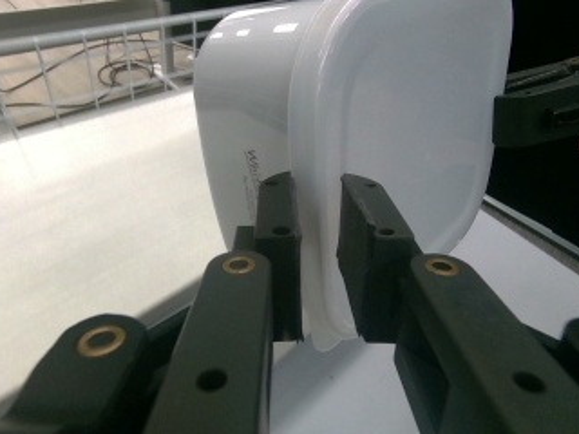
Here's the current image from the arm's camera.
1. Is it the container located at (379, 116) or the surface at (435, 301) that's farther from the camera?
the container located at (379, 116)
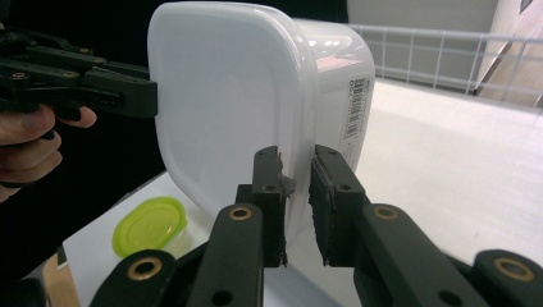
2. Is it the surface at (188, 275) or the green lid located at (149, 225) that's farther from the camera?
the green lid located at (149, 225)
